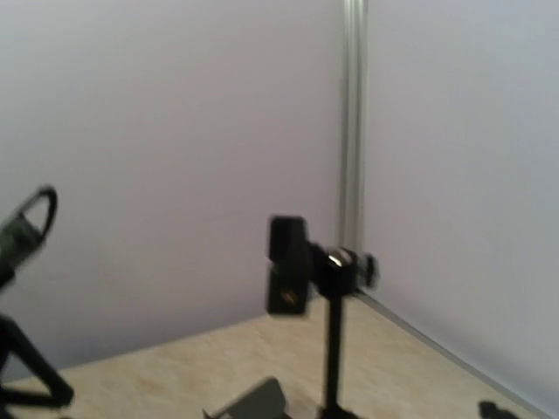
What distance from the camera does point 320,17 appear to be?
69.8 centimetres

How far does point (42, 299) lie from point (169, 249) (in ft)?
0.684

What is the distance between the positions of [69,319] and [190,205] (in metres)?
0.259

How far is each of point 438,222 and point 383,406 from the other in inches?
11.12

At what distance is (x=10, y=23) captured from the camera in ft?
1.618

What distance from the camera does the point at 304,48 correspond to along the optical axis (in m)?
0.702

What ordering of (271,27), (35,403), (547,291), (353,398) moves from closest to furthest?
1. (35,403)
2. (547,291)
3. (353,398)
4. (271,27)

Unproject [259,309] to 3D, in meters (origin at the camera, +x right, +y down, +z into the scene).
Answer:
(-0.028, 0.182, 0.805)

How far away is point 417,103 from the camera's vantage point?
64.9 cm

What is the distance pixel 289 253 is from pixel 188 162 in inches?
17.21

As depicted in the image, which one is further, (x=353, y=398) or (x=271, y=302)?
(x=353, y=398)

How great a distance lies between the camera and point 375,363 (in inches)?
24.26

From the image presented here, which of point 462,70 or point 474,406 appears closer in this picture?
point 474,406

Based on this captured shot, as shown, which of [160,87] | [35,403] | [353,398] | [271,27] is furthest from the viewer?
[271,27]

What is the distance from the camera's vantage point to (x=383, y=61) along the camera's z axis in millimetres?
697

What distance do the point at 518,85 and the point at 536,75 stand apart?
28 millimetres

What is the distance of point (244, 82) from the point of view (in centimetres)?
67.1

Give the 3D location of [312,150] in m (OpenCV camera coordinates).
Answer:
(0.064, -0.102, 0.763)

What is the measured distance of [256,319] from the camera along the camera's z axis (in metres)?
0.740

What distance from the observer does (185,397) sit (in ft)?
1.819

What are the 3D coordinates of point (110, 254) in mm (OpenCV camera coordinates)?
(-247, 67, 645)

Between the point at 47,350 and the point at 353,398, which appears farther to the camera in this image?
the point at 47,350

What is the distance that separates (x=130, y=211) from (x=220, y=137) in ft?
0.579
